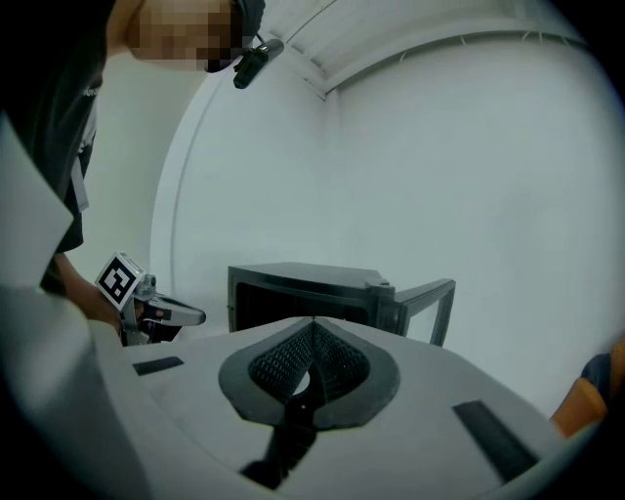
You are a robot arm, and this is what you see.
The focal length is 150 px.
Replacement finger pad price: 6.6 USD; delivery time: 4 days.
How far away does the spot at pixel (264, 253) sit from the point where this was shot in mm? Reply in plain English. Depth: 810 millimeters.
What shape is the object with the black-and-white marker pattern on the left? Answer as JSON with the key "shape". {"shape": "cube"}
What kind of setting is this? Indoor room with plain pale walls
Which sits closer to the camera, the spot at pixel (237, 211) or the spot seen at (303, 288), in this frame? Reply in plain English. The spot seen at (303, 288), by the look of it.
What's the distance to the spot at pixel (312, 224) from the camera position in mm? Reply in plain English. Depth: 1050 millimeters.
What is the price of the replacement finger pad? 6.6 USD
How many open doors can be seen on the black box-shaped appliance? There is one open door.
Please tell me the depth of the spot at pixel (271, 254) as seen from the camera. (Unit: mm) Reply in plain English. Somewhere near 844 millimeters.
